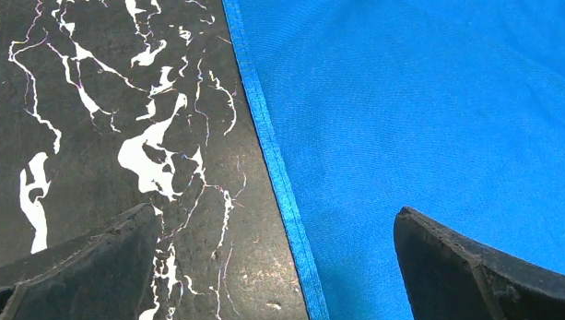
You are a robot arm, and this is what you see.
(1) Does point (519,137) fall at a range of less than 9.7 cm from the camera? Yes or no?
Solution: no
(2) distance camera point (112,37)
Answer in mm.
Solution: 222 mm
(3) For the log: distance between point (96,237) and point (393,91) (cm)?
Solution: 17.3 cm
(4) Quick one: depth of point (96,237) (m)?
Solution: 0.108 m
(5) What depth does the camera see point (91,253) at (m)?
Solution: 0.098 m
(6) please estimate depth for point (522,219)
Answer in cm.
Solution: 20.1 cm
